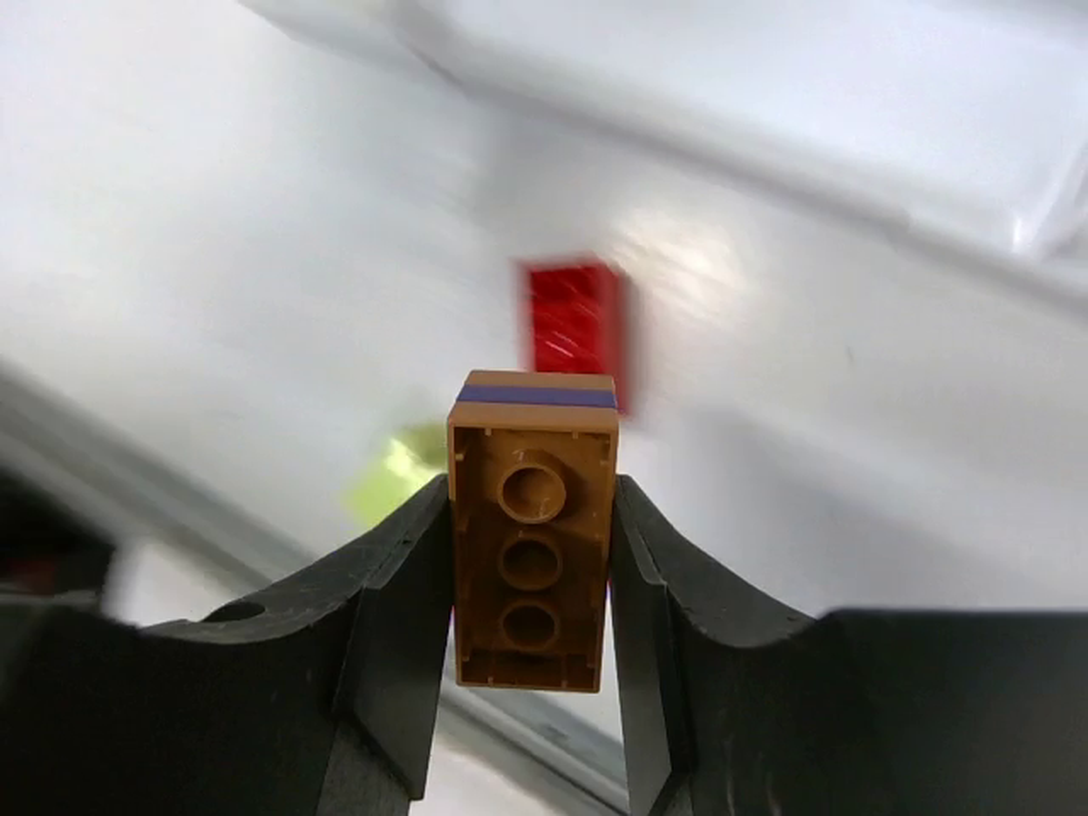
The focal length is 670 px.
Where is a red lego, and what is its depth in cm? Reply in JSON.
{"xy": [575, 293], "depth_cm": 25.2}
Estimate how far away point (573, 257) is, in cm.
28.9
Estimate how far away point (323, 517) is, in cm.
34.6
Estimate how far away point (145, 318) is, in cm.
37.7
